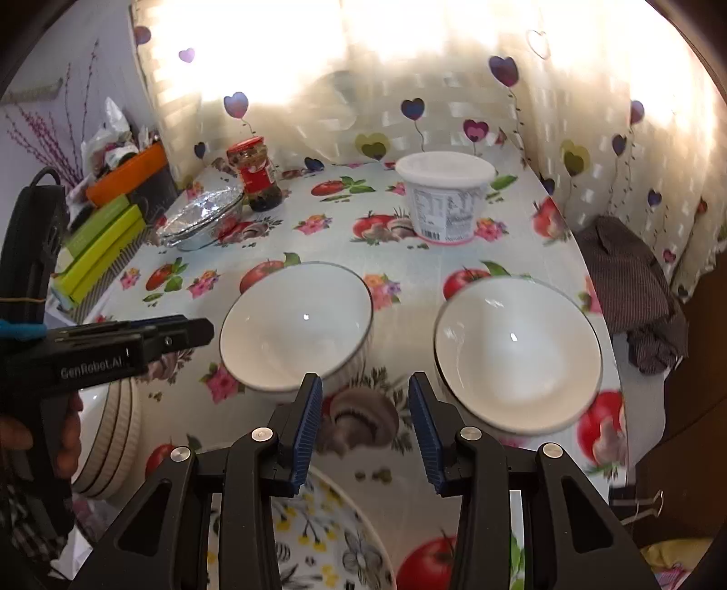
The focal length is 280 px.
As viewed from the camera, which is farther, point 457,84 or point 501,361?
point 457,84

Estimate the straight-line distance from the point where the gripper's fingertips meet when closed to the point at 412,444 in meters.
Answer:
0.09

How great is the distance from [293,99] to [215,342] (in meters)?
0.48

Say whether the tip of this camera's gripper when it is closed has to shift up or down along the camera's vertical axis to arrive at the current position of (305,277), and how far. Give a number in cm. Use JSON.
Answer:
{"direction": "up", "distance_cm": 6.2}

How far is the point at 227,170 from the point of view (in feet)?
1.95

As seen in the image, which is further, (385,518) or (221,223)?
(221,223)

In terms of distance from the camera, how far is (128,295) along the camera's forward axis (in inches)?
15.22

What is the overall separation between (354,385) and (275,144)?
0.55 metres

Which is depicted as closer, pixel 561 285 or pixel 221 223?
pixel 561 285

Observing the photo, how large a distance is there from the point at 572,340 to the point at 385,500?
172mm

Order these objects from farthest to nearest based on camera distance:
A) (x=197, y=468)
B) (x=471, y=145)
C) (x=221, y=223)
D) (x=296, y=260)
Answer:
1. (x=471, y=145)
2. (x=221, y=223)
3. (x=296, y=260)
4. (x=197, y=468)

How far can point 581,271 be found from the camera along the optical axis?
22.9 centimetres

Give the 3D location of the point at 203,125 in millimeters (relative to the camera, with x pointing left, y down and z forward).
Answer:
(387, -447, 490)

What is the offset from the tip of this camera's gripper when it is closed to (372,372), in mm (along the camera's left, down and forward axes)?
(-7, 17, 97)

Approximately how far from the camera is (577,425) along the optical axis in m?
0.16

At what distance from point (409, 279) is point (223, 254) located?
29.2cm

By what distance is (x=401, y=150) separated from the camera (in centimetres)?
49.8

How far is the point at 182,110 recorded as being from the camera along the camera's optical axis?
41.6 cm

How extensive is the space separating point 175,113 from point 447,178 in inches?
23.84

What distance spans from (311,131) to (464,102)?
309 millimetres

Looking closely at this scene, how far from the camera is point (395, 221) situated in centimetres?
37.4

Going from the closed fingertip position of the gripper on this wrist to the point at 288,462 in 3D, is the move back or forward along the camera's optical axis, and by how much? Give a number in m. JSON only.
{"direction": "back", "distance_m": 0.062}

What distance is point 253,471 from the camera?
0.06 metres

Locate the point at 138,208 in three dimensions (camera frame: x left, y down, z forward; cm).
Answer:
(56.0, -24.8, 49.8)

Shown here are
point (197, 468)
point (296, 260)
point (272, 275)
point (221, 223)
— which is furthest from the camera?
point (221, 223)

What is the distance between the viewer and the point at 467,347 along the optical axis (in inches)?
7.24

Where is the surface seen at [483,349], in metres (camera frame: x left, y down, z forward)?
(-0.089, 0.030, 0.191)
